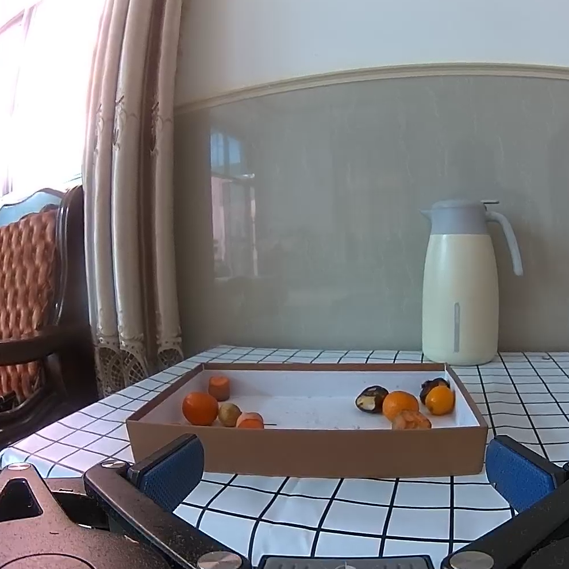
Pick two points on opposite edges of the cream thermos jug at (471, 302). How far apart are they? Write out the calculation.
Real size ~ 27.1 cm
Edge pixels: (471, 365), (473, 200)
Size in the image = sqrt((473 - 471)**2 + (365 - 200)**2) = 165 px
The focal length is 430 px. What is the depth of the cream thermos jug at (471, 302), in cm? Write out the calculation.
Depth = focal length * real size / size in the image = 430 * 27.1 / 165 = 70.6 cm
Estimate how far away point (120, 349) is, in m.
0.804
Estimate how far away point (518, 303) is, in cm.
77.2
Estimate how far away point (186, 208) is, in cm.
89.0
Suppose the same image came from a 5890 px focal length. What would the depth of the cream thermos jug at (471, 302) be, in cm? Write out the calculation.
Depth = focal length * real size / size in the image = 5890 * 27.1 / 165 = 967.4 cm
